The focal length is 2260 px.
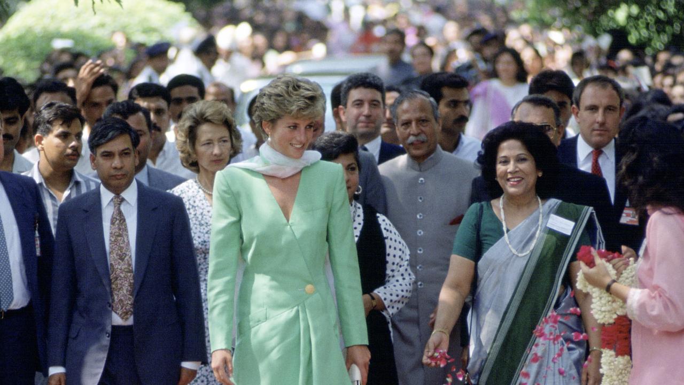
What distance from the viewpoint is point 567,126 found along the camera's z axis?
19266 millimetres

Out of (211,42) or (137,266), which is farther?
(211,42)

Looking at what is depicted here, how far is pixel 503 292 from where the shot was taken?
1194 cm

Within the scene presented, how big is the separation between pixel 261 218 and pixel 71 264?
5.75 ft

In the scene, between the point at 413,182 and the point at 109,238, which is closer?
the point at 109,238

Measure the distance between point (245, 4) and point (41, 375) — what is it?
5273 centimetres

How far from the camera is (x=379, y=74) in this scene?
3025 centimetres

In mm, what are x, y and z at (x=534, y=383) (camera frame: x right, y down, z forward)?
(1010, 1002, 11836)

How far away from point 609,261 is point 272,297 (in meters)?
1.79

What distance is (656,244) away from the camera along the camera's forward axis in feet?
33.7

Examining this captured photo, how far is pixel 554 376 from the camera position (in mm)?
11836

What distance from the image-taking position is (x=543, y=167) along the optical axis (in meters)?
12.3

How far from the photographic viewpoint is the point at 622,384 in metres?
10.9

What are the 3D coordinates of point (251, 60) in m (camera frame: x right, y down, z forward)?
(-1.62, -2.37, 40.69)

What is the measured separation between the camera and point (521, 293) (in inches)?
467

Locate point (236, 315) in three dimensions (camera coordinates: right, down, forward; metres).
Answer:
(-0.49, 0.58, 10.54)

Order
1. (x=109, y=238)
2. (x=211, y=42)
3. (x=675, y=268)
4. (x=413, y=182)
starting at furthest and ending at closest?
(x=211, y=42) → (x=413, y=182) → (x=109, y=238) → (x=675, y=268)

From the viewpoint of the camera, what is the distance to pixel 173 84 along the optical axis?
19937 millimetres

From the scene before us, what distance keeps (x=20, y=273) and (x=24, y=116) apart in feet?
13.6

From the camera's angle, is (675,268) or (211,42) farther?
(211,42)

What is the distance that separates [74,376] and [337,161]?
230 cm

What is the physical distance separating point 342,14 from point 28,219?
4478cm

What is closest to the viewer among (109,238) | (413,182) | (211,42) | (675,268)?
(675,268)
